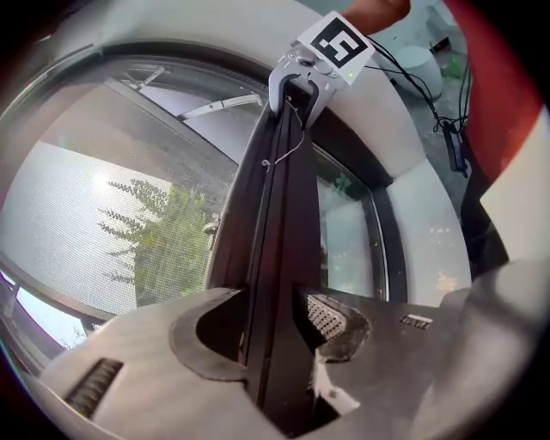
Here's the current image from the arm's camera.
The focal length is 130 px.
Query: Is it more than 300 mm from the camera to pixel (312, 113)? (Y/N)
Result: N.
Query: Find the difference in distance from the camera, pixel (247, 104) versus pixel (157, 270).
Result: 48 mm.
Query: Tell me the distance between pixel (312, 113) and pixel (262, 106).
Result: 253 mm.
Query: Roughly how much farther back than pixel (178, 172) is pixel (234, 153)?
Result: 134 mm.
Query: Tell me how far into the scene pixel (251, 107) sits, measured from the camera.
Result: 343 mm.
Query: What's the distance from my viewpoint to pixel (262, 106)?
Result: 338 mm.
